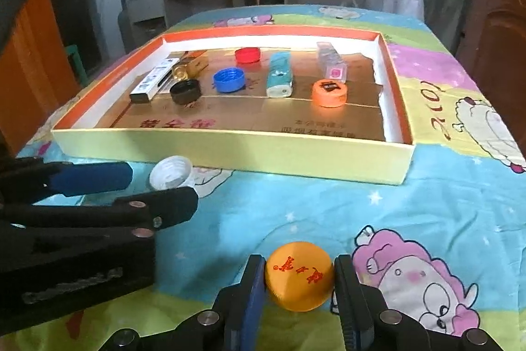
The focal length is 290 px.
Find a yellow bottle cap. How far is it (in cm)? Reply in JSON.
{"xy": [299, 282], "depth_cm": 10.8}
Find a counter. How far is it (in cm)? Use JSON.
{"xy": [469, 196], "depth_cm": 17.1}
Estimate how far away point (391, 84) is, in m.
0.228
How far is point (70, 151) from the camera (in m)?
0.196
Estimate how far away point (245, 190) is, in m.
0.173
